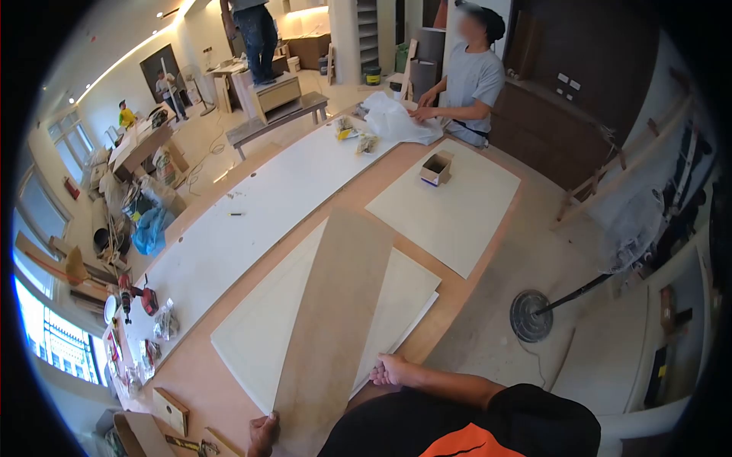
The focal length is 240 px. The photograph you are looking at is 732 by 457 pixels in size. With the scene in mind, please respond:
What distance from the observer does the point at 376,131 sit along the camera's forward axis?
111.4 centimetres

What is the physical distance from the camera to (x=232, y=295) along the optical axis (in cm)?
72.6

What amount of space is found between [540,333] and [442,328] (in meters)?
1.34

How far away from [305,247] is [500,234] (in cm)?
80.6

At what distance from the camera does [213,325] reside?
2.138 feet

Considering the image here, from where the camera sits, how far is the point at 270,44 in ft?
5.11

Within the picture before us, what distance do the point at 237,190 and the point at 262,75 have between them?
1.55 meters

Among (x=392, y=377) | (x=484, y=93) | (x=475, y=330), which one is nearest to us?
(x=392, y=377)

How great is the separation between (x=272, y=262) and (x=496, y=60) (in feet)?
4.47

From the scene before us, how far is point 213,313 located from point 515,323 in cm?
184.3

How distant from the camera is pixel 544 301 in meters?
1.45

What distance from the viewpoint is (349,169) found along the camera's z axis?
1063 mm

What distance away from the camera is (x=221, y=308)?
694 millimetres

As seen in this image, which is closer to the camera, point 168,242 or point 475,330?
point 168,242

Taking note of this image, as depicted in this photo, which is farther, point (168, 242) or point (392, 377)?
point (168, 242)

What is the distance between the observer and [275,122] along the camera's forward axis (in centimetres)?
209.1

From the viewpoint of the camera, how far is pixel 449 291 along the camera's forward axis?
29.58 inches

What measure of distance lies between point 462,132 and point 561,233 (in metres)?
1.63

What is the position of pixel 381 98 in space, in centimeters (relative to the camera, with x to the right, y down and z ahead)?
(5.3, -72.4, 109.4)

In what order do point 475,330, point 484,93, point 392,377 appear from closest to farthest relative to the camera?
point 392,377, point 484,93, point 475,330

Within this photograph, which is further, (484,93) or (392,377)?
(484,93)

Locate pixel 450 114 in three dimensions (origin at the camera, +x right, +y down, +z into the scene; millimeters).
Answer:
(415, -636, 1061)

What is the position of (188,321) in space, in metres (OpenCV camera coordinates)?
(-0.711, 0.335, 0.657)
